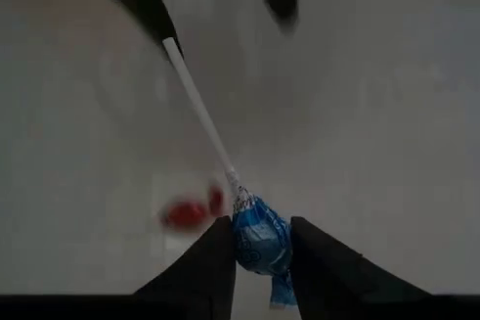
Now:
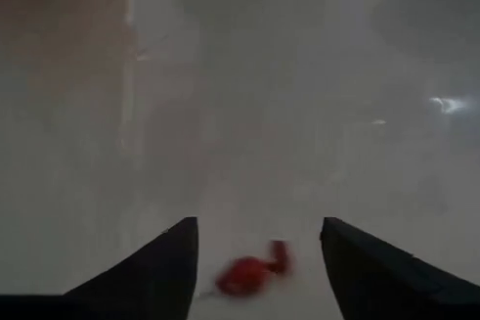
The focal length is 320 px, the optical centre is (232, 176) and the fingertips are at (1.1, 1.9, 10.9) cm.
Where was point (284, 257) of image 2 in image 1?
[220, 203]
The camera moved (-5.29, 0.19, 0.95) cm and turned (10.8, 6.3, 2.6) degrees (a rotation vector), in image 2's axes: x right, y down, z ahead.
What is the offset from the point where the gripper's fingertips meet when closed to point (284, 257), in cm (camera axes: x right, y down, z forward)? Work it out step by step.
In image 1: (220, 203)
Lens distortion: small
Without the rotation = (220, 203) rotated by (-10.8, -6.3, -2.6) degrees = (186, 268)
Parallax in x = 186 - 284 = -98 px
Pixels from centre = 186 - 232 = -46 px
Depth = (focal length * move right - pixels from centre * move ahead) / parallax = (320 * (-5.29) - (-46) * 0.95) / (-98) = (-1692.8 - (-43.7)) / (-98) = -1649.1 / (-98) = 16.8 cm
Right of the camera = (x - centre x) * depth / focal length = (284 - 232) * 16.8 / 320 = 2.7 cm
Down from the camera = (y - centre y) * depth / focal length = (257 - 176) * 16.8 / 320 = 4.3 cm
From the fingertips = (right, down, depth) - fingertips = (2.7, 4.3, 16.8) - (1.1, 1.9, 10.9) = (1.6, 2.4, 5.9) cm
Between the fingers? no
